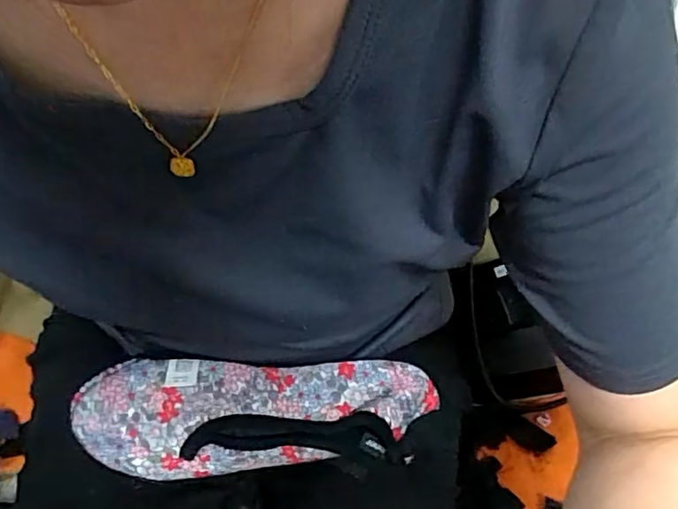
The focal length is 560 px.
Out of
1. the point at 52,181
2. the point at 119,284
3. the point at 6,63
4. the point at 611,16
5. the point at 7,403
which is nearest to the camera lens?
the point at 611,16

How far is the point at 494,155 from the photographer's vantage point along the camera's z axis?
0.714 ft

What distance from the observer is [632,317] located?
0.259 metres

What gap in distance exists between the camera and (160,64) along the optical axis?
21.8 centimetres

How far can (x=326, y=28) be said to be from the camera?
0.209 m

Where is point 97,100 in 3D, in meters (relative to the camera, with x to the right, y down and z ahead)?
(-0.098, -0.062, 0.226)

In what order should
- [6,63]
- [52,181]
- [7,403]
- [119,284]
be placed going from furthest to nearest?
[7,403] > [119,284] > [52,181] > [6,63]

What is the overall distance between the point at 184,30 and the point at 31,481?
15.12 inches

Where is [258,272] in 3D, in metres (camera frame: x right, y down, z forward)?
(-0.042, 0.009, 0.289)

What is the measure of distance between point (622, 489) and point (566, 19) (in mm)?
216

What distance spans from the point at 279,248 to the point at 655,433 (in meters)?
0.210

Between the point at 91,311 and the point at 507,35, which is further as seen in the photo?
the point at 91,311

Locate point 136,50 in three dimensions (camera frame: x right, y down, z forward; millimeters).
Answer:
(-78, -78, 214)

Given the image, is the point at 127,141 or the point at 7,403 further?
the point at 7,403

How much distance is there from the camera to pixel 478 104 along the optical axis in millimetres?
209

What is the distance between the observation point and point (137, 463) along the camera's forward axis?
382 mm

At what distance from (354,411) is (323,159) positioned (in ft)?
0.668

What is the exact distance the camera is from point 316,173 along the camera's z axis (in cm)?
24.4

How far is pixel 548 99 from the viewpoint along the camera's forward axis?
0.204m

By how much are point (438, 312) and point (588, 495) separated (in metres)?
0.219

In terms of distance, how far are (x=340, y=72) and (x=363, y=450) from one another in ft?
0.860

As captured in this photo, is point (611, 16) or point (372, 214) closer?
point (611, 16)

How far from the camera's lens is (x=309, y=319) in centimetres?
32.6
